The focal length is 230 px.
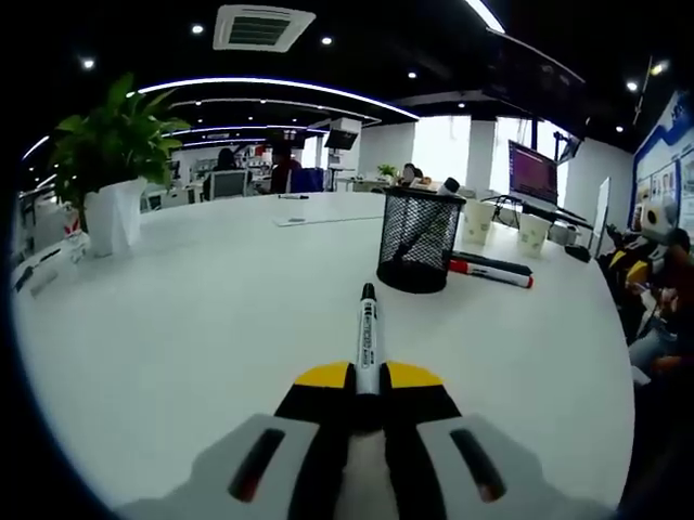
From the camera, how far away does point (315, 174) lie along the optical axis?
2.282 metres

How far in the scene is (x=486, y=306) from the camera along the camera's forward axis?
0.683 feet

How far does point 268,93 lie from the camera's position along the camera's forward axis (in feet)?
12.375

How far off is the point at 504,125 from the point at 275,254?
525.5 centimetres

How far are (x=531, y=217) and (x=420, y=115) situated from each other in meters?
5.794

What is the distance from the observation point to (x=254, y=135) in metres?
5.260

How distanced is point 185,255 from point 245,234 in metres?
0.125

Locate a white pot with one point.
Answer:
[115,220]

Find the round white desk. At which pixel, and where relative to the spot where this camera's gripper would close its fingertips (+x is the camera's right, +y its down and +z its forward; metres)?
(195, 325), offset (-0.132, 0.000, 0.019)

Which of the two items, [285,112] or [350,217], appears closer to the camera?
[350,217]

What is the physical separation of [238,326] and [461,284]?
0.771 ft

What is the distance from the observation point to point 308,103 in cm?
439.8

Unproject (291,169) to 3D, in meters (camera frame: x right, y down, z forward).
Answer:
(-0.766, -1.003, 2.226)

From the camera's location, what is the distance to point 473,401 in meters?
0.106

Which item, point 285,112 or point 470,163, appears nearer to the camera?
point 470,163

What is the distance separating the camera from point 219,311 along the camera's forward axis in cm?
16.6

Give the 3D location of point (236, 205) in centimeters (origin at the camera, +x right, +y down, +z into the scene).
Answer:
(-43.1, -19.9, 68.3)

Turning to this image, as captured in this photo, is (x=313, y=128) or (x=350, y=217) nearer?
(x=350, y=217)

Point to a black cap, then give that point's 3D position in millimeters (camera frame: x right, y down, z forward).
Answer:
(369, 291), at (6, 25, 200)

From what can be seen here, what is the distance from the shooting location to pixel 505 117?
11.029ft
